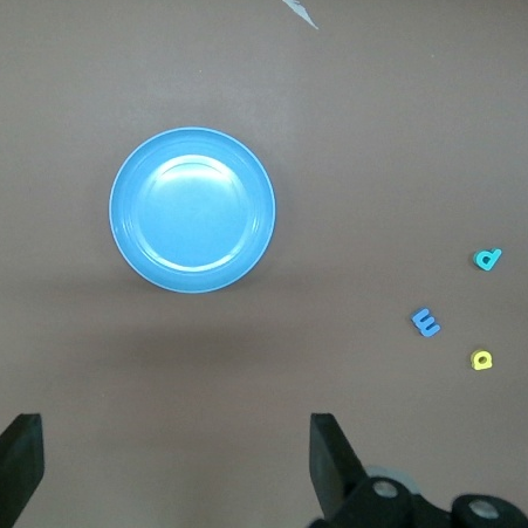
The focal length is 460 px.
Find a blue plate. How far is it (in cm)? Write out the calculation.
Pixel: (193, 199)
Endpoints: (110, 210), (274, 210)
Size in pixels = 274 - 110 = 164 px
True size ≈ 19.6 cm
Depth = focal length · true size / size in pixels = 460 · 19.6 / 164 = 55.0 cm
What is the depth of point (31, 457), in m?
0.144
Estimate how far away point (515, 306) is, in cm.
59.5
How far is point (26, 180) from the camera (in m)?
0.554
